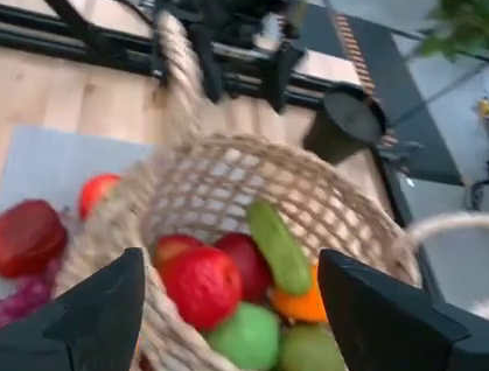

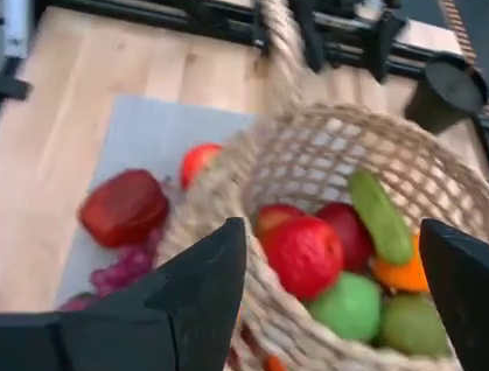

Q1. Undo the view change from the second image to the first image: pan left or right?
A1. Left

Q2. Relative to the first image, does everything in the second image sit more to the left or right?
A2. Right

